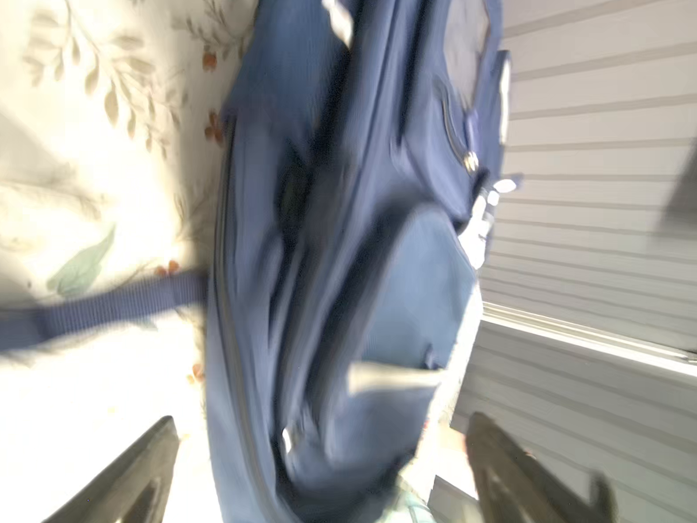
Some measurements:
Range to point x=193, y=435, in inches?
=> 6.9 in
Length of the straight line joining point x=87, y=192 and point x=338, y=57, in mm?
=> 127 mm
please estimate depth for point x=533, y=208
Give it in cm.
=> 59.1 cm
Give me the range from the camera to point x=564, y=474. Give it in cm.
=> 69.7 cm
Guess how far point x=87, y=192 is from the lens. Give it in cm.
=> 11.6 cm
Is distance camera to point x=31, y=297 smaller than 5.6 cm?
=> no
